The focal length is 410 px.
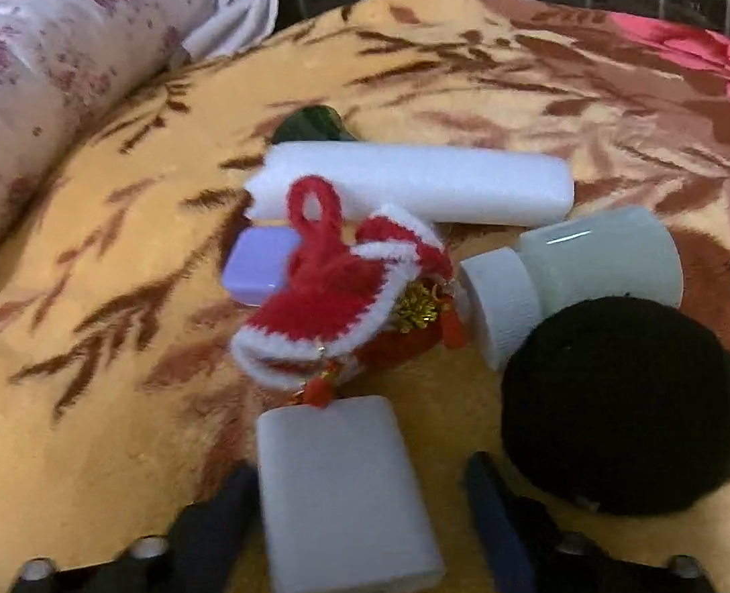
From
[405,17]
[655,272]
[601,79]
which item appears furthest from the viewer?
[405,17]

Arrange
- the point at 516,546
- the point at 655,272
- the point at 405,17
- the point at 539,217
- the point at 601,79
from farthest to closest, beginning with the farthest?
the point at 405,17 > the point at 601,79 > the point at 539,217 > the point at 655,272 > the point at 516,546

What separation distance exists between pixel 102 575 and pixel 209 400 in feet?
0.272

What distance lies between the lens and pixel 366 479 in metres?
0.089

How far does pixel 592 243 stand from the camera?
0.353ft

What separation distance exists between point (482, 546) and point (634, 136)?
0.756 ft

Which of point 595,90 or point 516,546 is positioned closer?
point 516,546

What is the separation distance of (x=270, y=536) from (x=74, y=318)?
0.577 ft

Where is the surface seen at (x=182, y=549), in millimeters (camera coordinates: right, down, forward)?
(-38, 50, 67)

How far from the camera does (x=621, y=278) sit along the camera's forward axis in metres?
0.100

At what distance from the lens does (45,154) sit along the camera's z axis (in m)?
0.307

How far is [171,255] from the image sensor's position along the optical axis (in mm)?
189

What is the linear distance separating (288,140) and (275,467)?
156mm

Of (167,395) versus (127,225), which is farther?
(127,225)

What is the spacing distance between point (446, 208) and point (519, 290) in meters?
0.038

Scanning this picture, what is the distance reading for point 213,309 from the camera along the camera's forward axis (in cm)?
16.4

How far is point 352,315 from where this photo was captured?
3.84 inches

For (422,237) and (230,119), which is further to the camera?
(230,119)

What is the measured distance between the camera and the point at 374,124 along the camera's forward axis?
22.4 centimetres

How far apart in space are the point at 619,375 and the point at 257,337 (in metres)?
0.084

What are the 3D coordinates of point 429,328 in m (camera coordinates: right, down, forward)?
(0.019, 0.009, 0.119)

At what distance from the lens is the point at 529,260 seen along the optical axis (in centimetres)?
11.1

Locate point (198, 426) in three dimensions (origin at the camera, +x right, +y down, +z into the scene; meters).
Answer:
(-0.057, 0.042, 0.126)
